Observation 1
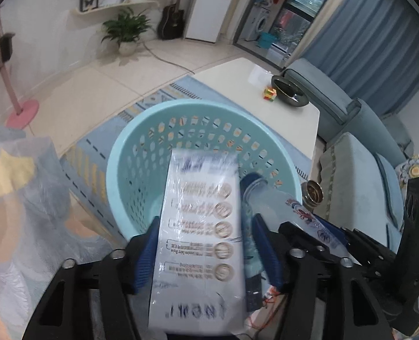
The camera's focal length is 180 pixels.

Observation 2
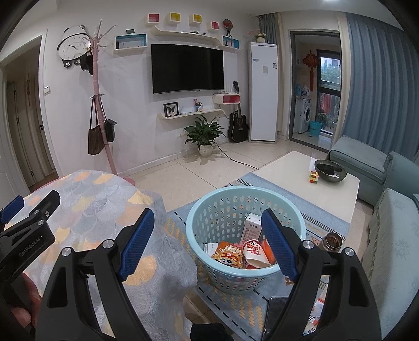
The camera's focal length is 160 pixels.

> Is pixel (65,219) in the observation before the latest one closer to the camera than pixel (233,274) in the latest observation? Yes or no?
Yes
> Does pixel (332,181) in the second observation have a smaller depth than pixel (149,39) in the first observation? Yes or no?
Yes
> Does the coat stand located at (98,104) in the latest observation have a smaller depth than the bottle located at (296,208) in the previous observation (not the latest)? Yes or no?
No
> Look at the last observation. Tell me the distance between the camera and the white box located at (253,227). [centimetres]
42.6 centimetres
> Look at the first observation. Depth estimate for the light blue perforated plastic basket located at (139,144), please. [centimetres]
24.4 centimetres
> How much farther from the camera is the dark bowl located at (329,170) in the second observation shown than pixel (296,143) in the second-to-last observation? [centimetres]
18.9 centimetres
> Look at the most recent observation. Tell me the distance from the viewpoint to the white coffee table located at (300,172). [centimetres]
97.8 centimetres
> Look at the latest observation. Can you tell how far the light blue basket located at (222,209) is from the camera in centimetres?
45.5 centimetres
